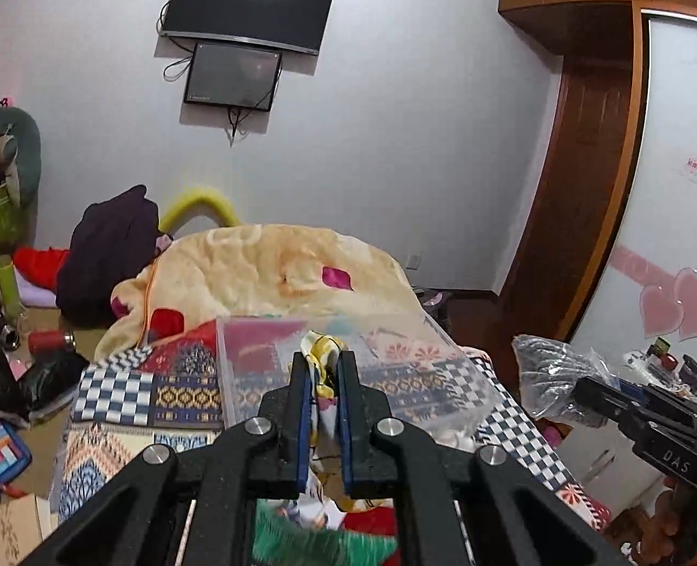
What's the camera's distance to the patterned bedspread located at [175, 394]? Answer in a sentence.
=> In camera coordinates, the patterned bedspread located at [175, 394] has a depth of 297 millimetres.
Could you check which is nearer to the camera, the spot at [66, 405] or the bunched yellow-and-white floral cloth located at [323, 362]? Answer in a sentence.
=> Comparing the spot at [66, 405] with the bunched yellow-and-white floral cloth located at [323, 362], the nearer to the camera is the bunched yellow-and-white floral cloth located at [323, 362].
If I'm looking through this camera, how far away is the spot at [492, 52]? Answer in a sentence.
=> The spot at [492, 52] sits 1569 millimetres from the camera.
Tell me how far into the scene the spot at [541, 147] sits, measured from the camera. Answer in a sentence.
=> The distance from the camera to the spot at [541, 147] is 1999 millimetres.
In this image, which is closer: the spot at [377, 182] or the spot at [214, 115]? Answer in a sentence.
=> Looking at the spot at [377, 182] and the spot at [214, 115], the camera sits closer to the spot at [214, 115].
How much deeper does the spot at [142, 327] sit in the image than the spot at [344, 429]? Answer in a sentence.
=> Compared with the spot at [344, 429], the spot at [142, 327] is farther from the lens by 474 millimetres.
